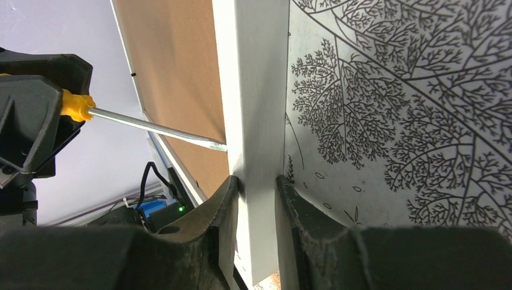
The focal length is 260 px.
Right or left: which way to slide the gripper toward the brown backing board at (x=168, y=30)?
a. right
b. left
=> b. left
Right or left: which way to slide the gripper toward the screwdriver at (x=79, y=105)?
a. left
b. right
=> a. left
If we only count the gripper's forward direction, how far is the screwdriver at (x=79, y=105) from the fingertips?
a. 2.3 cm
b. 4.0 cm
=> b. 4.0 cm
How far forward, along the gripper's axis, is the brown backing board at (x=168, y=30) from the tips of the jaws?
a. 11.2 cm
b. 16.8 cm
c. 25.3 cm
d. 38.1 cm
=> a. 11.2 cm
